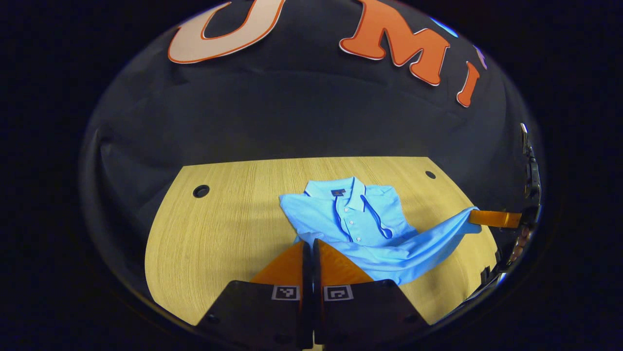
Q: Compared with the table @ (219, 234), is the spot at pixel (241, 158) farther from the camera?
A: Yes
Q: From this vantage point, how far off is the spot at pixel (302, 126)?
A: Roughly 0.423 m
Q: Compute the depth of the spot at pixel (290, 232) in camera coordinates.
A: Roughly 0.320 m
